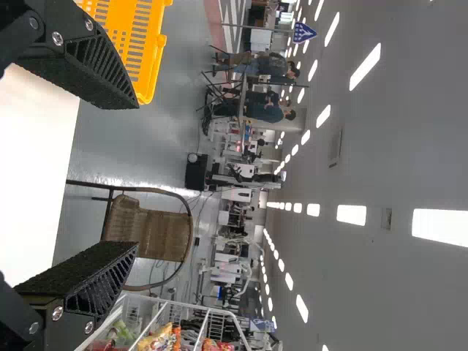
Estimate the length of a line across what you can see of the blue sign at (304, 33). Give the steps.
Physical size ~ 46.8 cm
Edge pixels: (293, 32), (316, 35)
Size in pixels = sqrt((316 - 293)**2 + (35 - 32)**2) = 23 px
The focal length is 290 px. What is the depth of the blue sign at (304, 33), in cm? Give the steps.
Depth = focal length * physical size / size in pixels = 290 * 46.8 / 23 = 590.1 cm
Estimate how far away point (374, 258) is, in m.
3.615
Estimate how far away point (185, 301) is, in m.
6.086
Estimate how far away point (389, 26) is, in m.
4.065
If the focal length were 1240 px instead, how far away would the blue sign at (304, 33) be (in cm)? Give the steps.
Depth = focal length * physical size / size in pixels = 1240 * 46.8 / 23 = 2523.1 cm
